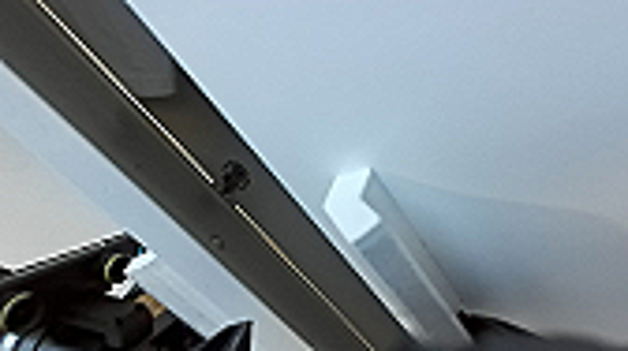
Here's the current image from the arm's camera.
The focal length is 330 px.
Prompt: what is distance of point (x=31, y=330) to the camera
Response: Roughly 17.5 centimetres.

